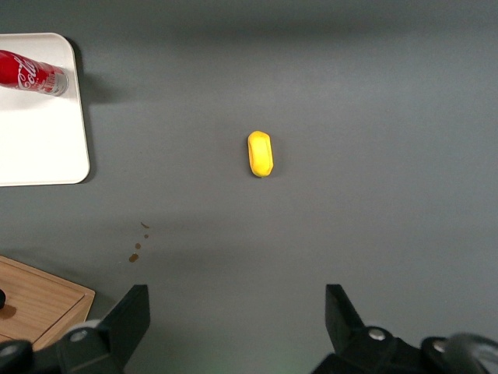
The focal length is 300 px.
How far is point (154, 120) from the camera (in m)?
0.558
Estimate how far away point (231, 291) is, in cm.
62.4
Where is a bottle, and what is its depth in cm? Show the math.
Position in the image: (31, 73)
Edge pixels: (29, 91), (35, 61)
Size in pixels = sqrt((35 - 29)^2 + (91 - 61)^2) = 31 px
Physical size: about 4.8 cm
Distance = focal length * physical size / size in pixels = 300 * 4.8 / 31 = 46.5 cm
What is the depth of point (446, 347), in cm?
8.8
